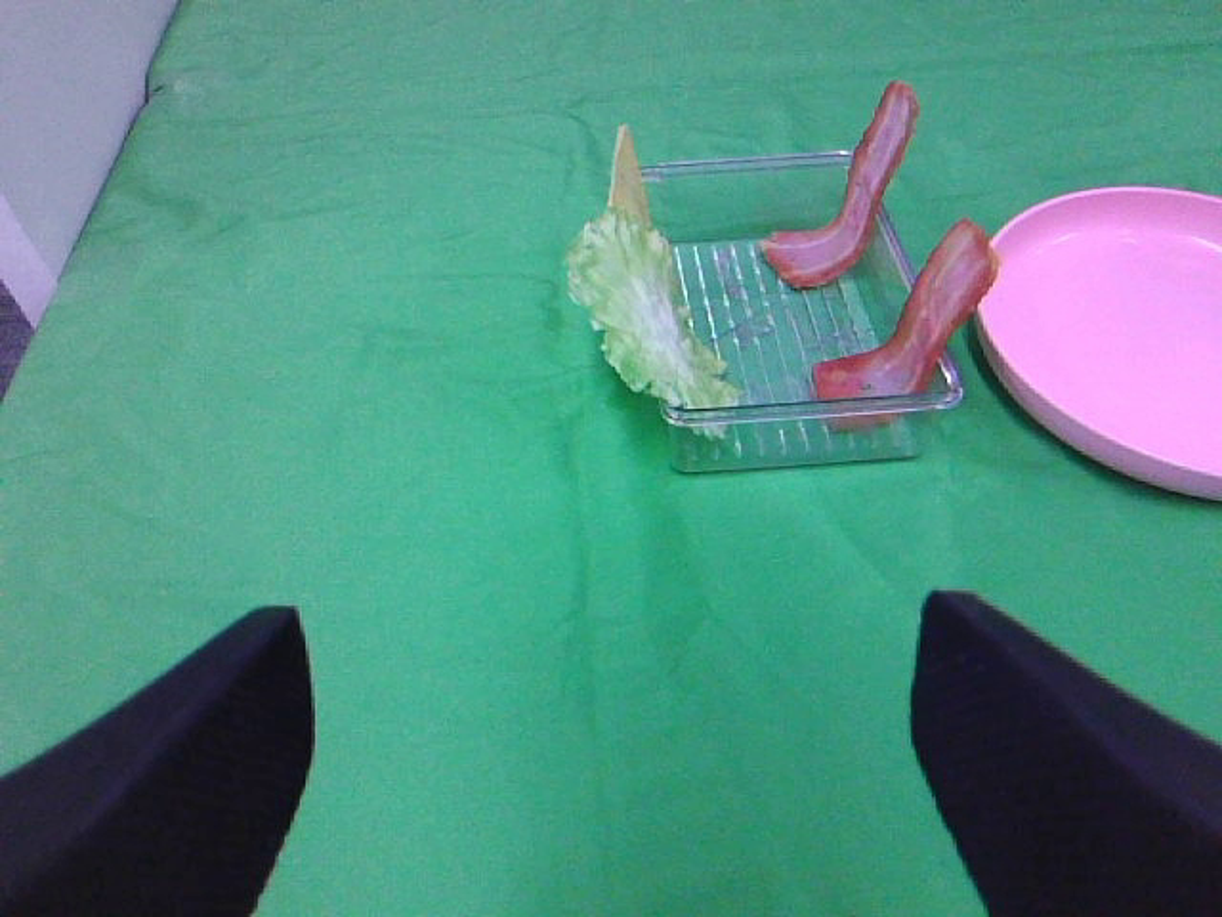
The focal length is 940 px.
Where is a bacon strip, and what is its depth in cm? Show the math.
Pixel: (812, 256)
Opposite edges: (785, 280), (915, 120)
Size in pixels = sqrt((915 - 785)^2 + (280 - 120)^2) = 206 px
Real size: about 10.7 cm
Distance from the camera = focal length * real size / size in pixels = 940 * 10.7 / 206 = 48.8 cm
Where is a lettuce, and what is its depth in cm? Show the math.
Pixel: (621, 268)
Opposite edges: (596, 219), (684, 406)
Size in pixels = sqrt((684 - 596)^2 + (406 - 219)^2) = 207 px
Real size: about 9.8 cm
Distance from the camera = focal length * real size / size in pixels = 940 * 9.8 / 207 = 44.5 cm
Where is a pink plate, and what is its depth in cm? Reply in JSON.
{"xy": [1100, 314], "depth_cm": 50.7}
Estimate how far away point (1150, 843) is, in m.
0.074
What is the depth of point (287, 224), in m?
0.582
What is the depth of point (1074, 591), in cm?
40.4
